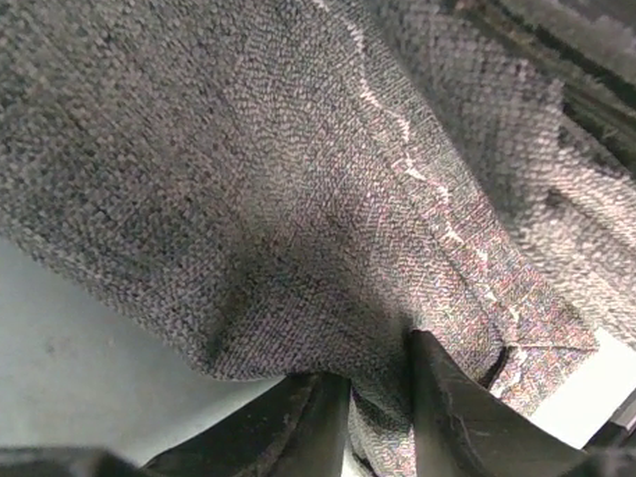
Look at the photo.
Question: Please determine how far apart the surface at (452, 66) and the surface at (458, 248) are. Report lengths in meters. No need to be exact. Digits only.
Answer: 0.09

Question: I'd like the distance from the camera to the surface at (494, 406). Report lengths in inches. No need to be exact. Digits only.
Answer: 4

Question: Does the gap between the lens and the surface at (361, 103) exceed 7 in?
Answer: No.

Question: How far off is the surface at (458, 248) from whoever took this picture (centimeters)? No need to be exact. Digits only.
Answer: 15

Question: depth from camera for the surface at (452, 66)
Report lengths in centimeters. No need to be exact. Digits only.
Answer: 7

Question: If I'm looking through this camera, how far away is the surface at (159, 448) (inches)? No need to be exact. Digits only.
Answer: 5

